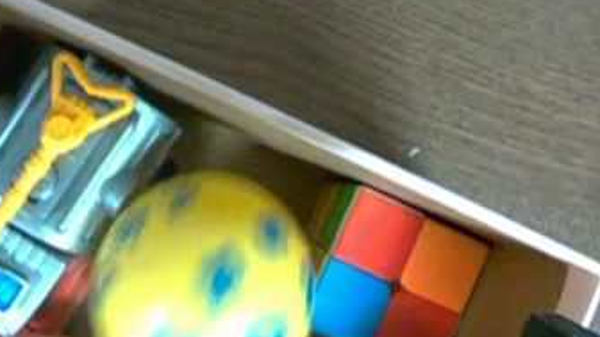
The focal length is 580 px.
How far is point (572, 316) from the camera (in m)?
0.147
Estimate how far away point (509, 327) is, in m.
0.167
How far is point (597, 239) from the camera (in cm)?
25.3
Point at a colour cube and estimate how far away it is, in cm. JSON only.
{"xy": [404, 263], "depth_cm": 19.1}
